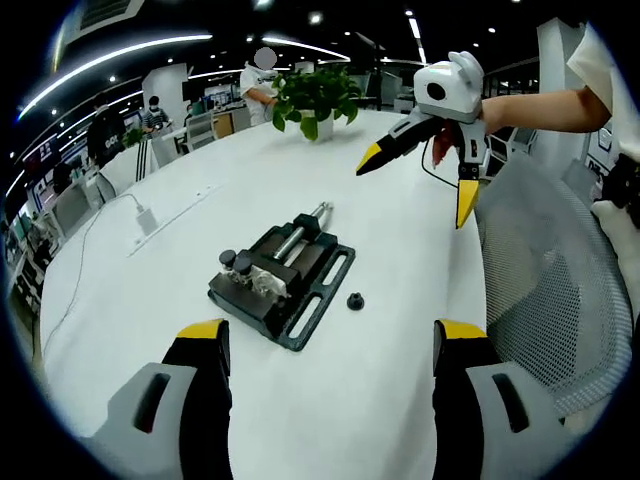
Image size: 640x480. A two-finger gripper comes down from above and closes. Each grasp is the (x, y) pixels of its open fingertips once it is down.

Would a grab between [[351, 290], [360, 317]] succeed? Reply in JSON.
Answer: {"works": true}

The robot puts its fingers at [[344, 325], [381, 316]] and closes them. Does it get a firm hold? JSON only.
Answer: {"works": false, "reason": "misses"}

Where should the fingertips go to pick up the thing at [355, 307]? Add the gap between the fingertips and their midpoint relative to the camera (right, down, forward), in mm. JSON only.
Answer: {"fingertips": [[342, 324], [366, 285]], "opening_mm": 56, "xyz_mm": [28, 75, 213]}

